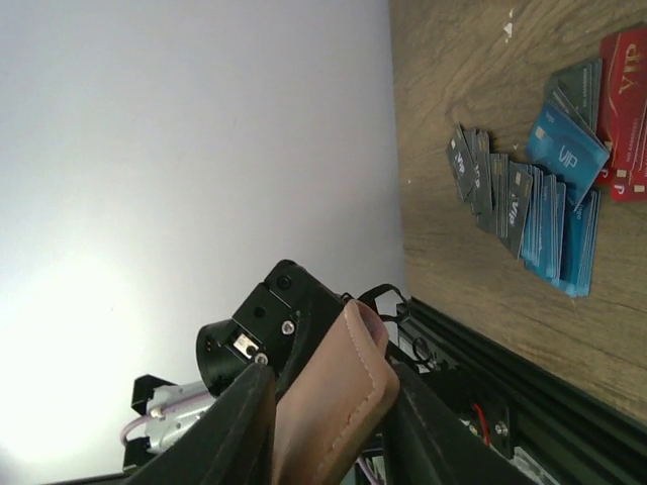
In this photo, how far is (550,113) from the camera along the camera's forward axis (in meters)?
0.327

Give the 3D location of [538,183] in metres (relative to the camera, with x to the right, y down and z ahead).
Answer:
(0.189, -0.052, 0.342)

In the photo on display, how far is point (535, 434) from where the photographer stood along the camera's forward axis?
15.31 inches

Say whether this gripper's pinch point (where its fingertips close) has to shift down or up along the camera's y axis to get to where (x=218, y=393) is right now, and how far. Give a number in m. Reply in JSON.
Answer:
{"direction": "down", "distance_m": 0.081}

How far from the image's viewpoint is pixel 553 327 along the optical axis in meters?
0.354

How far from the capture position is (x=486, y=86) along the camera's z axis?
1.401 feet

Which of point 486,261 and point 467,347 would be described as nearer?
point 486,261

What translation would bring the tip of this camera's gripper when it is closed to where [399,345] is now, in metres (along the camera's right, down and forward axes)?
(0.160, 0.178, 0.720)

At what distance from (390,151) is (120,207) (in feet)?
1.740

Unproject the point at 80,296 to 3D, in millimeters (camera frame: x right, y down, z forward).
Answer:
(-449, 101, 728)

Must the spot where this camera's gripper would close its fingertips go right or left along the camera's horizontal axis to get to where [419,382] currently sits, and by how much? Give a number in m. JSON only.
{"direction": "right", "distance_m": 0.018}

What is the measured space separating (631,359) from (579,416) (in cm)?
8.4

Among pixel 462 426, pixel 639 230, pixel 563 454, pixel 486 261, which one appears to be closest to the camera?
pixel 462 426

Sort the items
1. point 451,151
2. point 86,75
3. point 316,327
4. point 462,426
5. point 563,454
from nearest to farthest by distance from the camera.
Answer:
point 462,426, point 316,327, point 563,454, point 451,151, point 86,75

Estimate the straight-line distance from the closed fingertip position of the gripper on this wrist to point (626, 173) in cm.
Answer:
27.4

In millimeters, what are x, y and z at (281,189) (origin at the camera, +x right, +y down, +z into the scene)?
(-78, -104, 772)

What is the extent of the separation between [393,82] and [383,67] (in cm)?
3.6

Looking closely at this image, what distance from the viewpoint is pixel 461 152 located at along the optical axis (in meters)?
0.488

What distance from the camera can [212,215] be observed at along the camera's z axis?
75.6 centimetres

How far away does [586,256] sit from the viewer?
306mm

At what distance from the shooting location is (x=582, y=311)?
31.9 cm

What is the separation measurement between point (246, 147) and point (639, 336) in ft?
2.158

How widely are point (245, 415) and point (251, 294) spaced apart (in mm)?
163

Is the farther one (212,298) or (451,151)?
(212,298)

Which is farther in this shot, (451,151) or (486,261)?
(451,151)

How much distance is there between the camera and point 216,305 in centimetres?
76.9

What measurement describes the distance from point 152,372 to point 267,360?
0.650 m
